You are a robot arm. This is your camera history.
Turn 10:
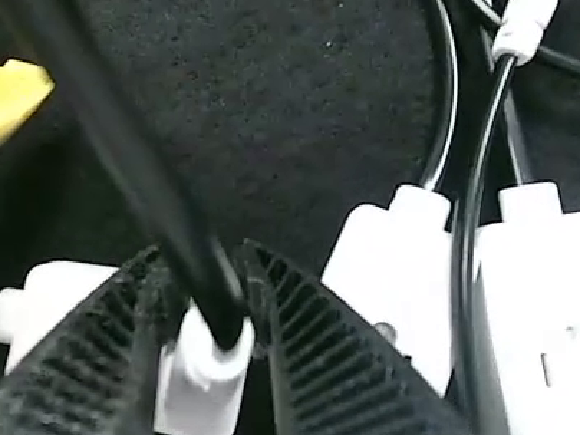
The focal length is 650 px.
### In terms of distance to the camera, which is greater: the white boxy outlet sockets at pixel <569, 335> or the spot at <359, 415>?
the white boxy outlet sockets at pixel <569, 335>

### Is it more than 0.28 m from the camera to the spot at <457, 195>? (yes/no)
no

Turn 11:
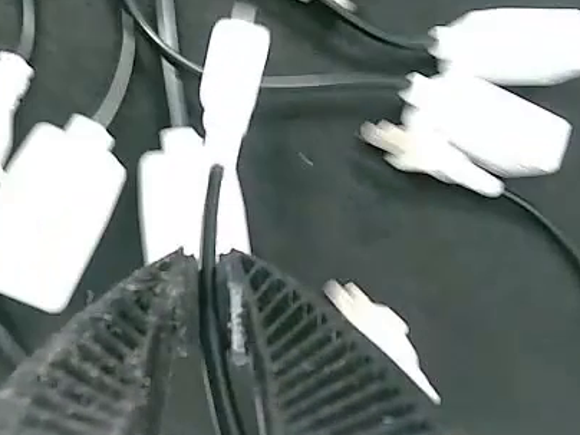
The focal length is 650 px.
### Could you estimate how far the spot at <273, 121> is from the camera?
0.233 m

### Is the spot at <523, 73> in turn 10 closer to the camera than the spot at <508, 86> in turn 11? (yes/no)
yes

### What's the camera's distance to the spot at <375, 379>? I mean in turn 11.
0.097 m

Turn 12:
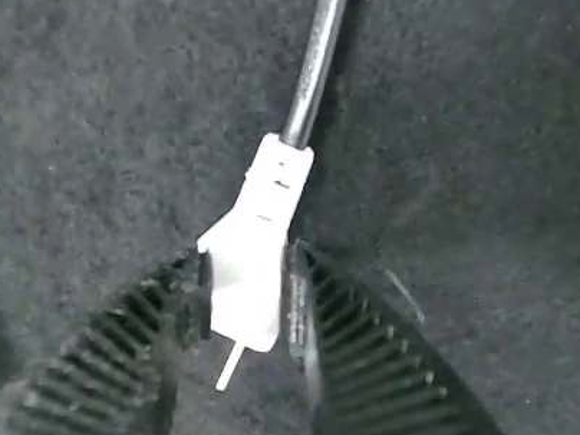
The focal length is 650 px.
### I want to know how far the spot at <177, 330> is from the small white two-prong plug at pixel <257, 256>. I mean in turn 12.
0.021 m

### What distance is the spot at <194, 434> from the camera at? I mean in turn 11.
0.222 m

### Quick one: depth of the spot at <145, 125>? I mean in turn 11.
0.218 m

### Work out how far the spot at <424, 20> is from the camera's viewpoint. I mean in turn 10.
0.156 m

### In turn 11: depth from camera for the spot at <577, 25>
0.238 m

